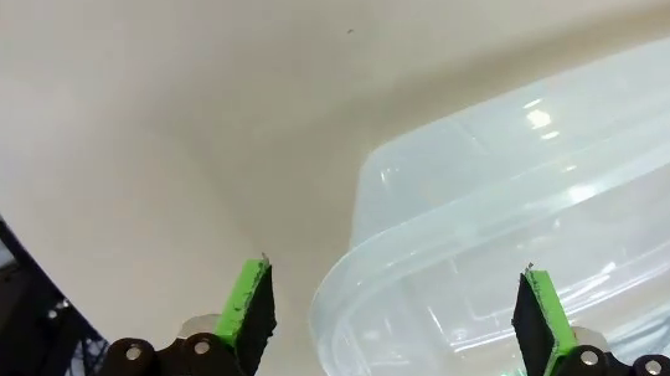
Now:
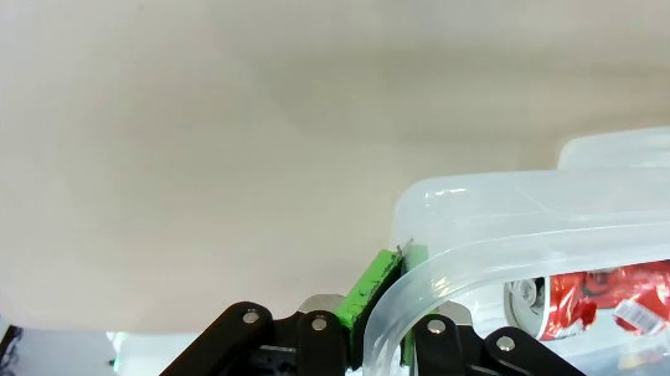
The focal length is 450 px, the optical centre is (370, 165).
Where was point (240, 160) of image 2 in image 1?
out of view
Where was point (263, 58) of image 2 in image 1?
out of view
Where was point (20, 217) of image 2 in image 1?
hidden
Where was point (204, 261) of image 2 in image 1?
[611, 233]
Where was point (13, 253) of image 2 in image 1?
hidden
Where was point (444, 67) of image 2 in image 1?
out of view
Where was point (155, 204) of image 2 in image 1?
[557, 158]
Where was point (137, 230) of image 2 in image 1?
[515, 218]
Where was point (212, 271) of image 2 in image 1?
[619, 245]
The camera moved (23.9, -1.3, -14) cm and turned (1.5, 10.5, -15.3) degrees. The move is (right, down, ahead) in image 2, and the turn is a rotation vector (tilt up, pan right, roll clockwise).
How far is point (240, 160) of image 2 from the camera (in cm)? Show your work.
In image 1: out of view, so can't triangulate
Depth by eye ≈ 35.4 cm
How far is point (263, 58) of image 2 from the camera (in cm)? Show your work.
In image 1: out of view, so can't triangulate
Depth by eye ≈ 31.7 cm
